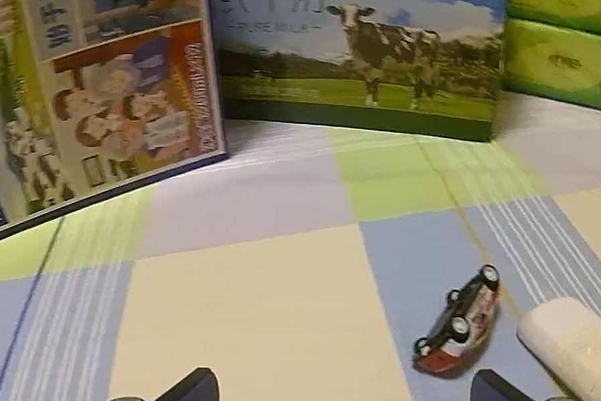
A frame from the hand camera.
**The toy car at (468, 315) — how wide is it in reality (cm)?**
2.3

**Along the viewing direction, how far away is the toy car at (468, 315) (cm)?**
22.2

